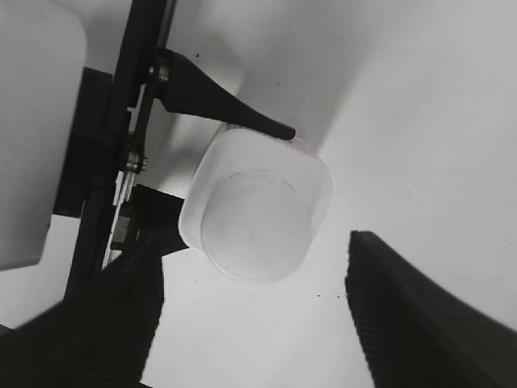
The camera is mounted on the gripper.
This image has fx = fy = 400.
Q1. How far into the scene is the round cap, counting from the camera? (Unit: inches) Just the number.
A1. 5

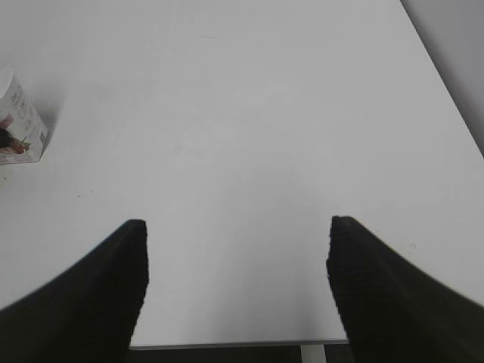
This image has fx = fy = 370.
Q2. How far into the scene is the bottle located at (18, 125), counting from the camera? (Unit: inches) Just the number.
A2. 15

